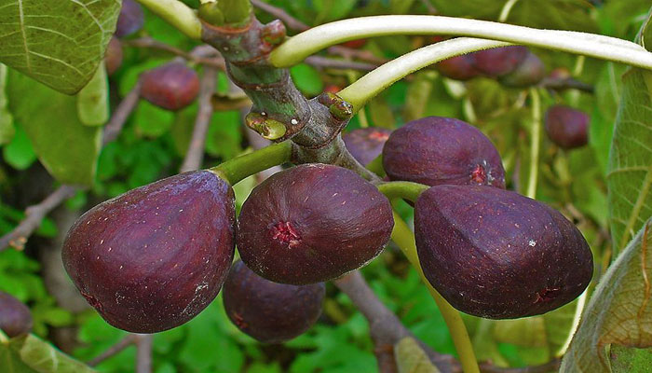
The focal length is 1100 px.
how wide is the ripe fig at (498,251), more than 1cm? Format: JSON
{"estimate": true}
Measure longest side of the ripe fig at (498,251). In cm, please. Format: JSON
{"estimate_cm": 5.2}
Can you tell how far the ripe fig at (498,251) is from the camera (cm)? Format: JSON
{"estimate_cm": 30.5}
